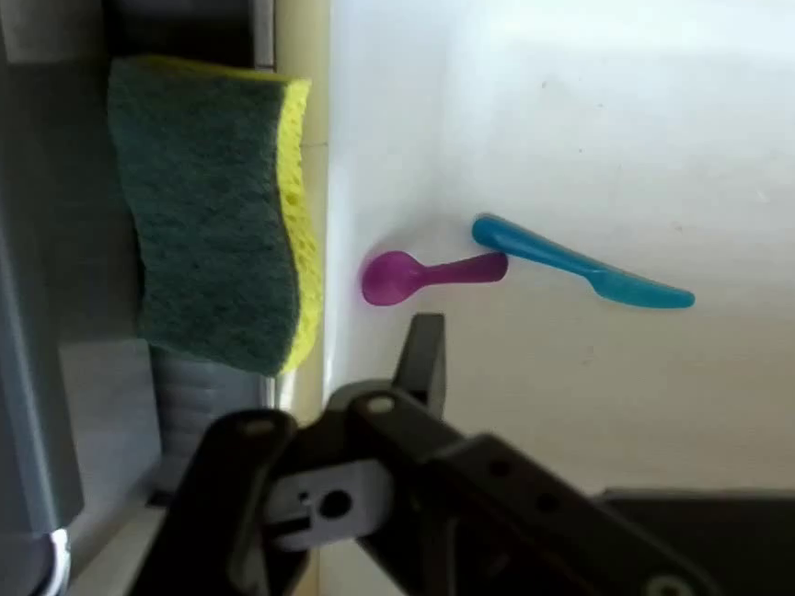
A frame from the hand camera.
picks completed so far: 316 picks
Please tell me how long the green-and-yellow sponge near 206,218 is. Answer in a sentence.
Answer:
That's around 114 mm.
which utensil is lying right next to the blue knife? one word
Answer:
Spoon
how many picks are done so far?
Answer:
316 picks have been completed so far.
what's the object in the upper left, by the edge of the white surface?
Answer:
A two-layer sponge
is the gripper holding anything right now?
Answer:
No, nothing
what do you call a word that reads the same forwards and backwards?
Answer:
A palindrome
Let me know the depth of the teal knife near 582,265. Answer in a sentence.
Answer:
I'd estimate 499 mm.
